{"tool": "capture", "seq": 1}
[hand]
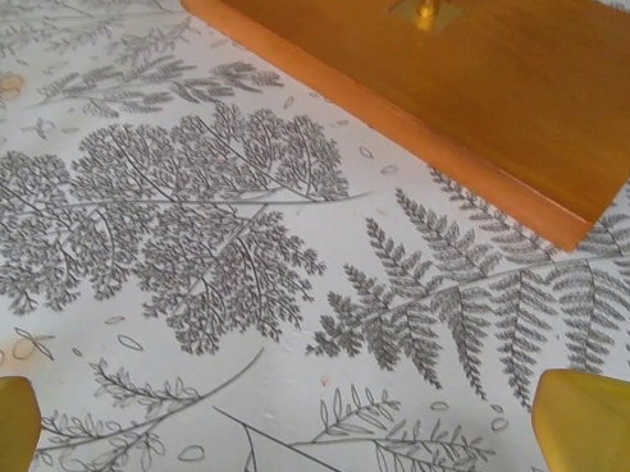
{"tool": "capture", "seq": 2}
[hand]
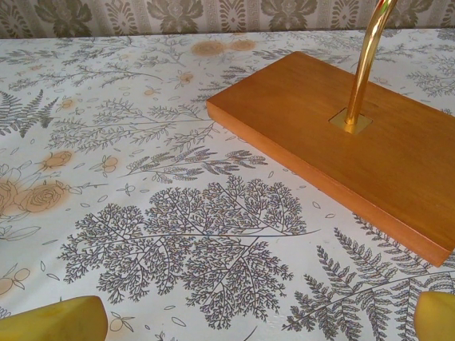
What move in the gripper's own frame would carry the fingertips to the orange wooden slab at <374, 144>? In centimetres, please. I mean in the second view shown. right by 8.6, up by 0.7 and forward by 14.9
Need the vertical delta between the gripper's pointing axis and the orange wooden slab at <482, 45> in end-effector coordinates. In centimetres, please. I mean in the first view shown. up by 4.6
